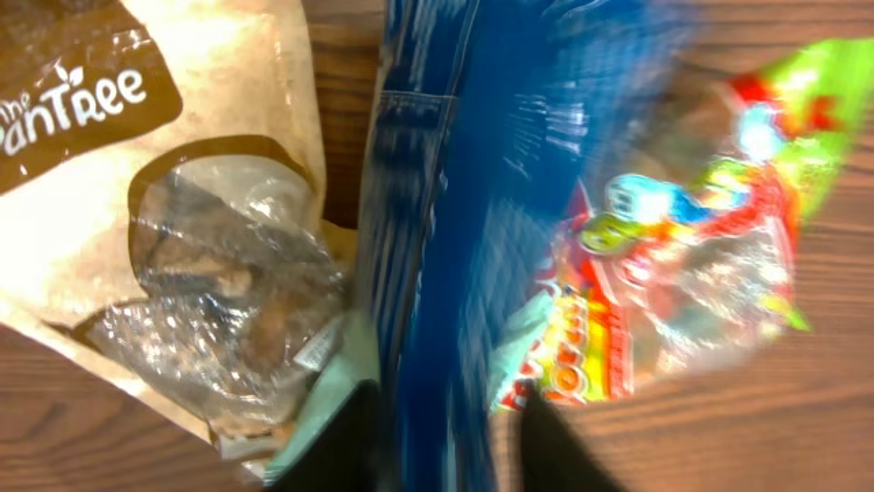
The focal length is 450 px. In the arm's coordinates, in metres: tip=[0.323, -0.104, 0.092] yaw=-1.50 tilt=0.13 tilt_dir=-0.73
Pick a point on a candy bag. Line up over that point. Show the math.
Candy bag: at (665, 278)
Going straight down, the gripper lands at: (414, 240)
Offset right in the picture: about 0.090 m
Offset up in the picture: about -0.002 m
Picture right, in the arm's axes = (cos(yaw), sin(yaw)) = (cos(-1.50), sin(-1.50)) = (0.071, -0.997)
Picture up, in the arm's axes = (-sin(yaw), cos(yaw)) = (0.997, 0.071)
Move = offset right * picture right + offset up * picture up = 0.090 * (0.071, -0.997) + (-0.002) * (0.997, 0.071) = (0.004, -0.090) m
Goal = tip + move = (0.323, -0.104) + (0.004, -0.090) = (0.327, -0.194) m
Length of the move = sqrt(0.004^2 + (-0.090)^2) = 0.090 m
Lined up to begin with (within 0.02 m)? 0.090 >= 0.02, so no
